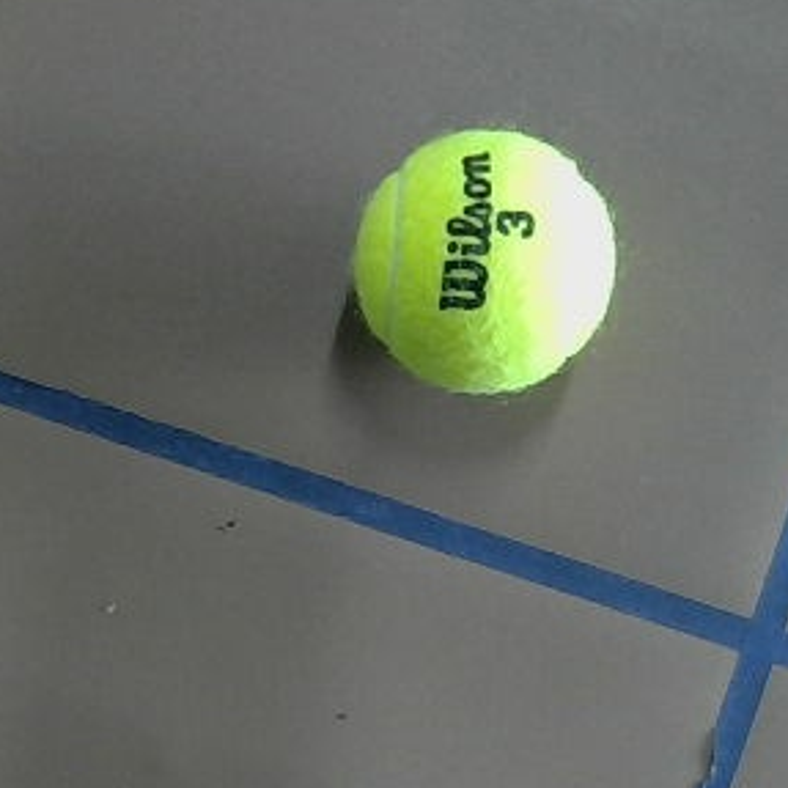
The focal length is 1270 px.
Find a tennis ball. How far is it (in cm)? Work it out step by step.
Position in the image: (484, 253)
Endpoints: (392, 354), (575, 171)
Size in the image = √((575 - 392)² + (354 - 171)²) = 259 px
Physical size ≈ 6.4 cm
Distance = focal length · physical size / size in the image = 1270 · 6.4 / 259 = 31.4 cm
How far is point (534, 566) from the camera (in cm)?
37.0
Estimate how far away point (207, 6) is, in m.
0.371
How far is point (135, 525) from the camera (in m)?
0.371
